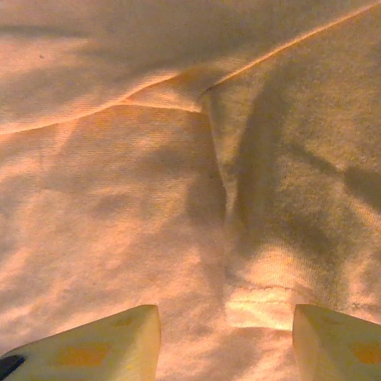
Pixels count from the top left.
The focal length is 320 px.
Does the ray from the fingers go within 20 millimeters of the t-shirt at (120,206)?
No
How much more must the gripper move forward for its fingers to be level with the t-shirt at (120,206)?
It's 4.4 centimeters.
